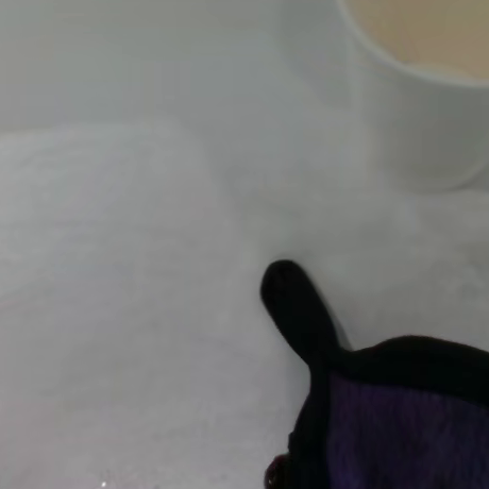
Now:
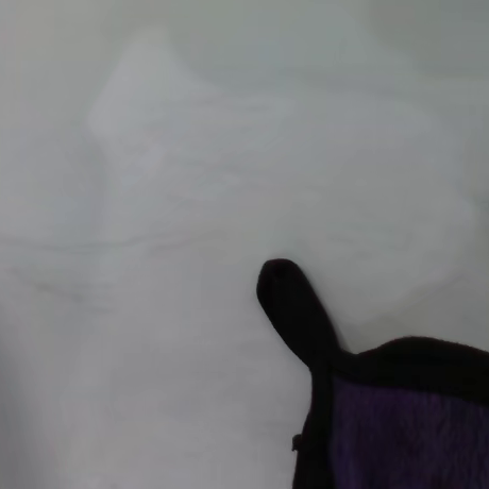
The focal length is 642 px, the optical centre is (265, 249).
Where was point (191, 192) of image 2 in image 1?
[24, 252]
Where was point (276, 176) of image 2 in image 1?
[107, 222]
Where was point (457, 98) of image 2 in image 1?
[264, 118]
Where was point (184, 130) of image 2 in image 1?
[8, 192]
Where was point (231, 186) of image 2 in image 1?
[63, 239]
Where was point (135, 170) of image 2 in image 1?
out of view
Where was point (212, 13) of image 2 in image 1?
[21, 75]
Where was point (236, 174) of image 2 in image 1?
[66, 227]
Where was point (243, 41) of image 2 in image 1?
[56, 97]
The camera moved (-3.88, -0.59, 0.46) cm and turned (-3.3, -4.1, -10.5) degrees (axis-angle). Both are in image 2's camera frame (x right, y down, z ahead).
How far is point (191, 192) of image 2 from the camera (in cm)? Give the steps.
Same point in image 1: (24, 252)
Lens distortion: small
Corrected for the turn = (24, 252) rotated by (3.3, 4.1, 10.5) degrees = (81, 177)
Disparity in x = 81 - 191 = -110 px
Pixels from centre = 81 - 265 = -184 px
Depth = (focal length * move right - pixels from centre * move ahead) / disparity = (642 * (-3.88) - (-184) * 0.46) / (-110) = (-2490.96 - (-84.64)) / (-110) = -2406.32 / (-110) = 21.9 cm
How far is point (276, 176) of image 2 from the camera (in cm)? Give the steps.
Same point in image 1: (107, 222)
Lens distortion: small
Corrected for the turn = (107, 222) rotated by (3.3, 4.1, 10.5) degrees = (165, 162)
Disparity in x = 165 - 276 = -111 px
Pixels from centre = 165 - 265 = -100 px
Depth = (focal length * move right - pixels from centre * move ahead) / disparity = (642 * (-3.88) - (-100) * 0.46) / (-111) = (-2490.96 - (-46)) / (-111) = -2444.96 / (-111) = 22.0 cm
